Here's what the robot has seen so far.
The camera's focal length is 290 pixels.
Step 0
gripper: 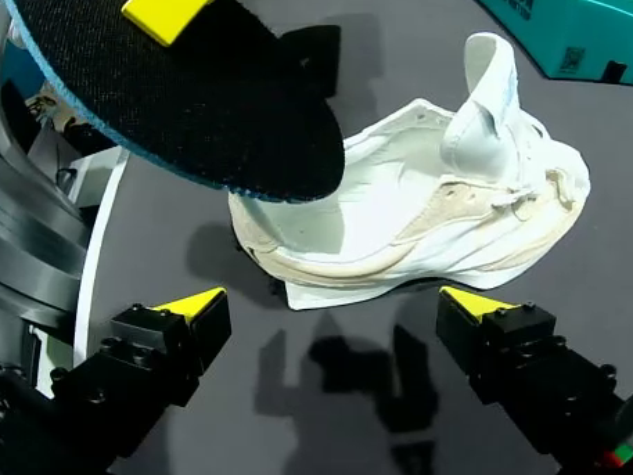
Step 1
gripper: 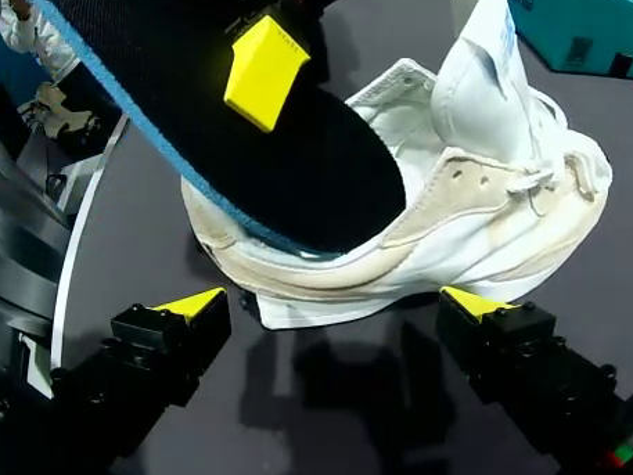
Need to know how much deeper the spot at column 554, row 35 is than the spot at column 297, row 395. 3.1 cm
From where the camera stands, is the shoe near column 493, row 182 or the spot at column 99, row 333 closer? the shoe near column 493, row 182
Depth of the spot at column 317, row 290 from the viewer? 13.3 cm
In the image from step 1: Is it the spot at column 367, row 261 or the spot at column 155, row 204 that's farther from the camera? the spot at column 155, row 204
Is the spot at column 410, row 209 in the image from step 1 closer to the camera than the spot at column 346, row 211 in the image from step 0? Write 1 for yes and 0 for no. 1
